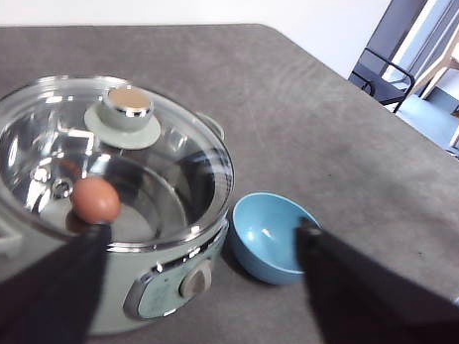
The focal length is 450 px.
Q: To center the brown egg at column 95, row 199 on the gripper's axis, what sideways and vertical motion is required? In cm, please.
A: Left 11 cm, then down 15 cm.
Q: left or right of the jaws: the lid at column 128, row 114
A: Left.
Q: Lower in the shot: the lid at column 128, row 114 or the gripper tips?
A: The gripper tips.
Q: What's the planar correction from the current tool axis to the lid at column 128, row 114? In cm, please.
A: Left 7 cm, then down 4 cm.
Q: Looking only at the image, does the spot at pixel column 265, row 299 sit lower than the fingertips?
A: Yes.
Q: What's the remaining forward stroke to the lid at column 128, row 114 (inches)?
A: 10 in.
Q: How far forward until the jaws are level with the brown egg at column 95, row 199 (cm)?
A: 30 cm.
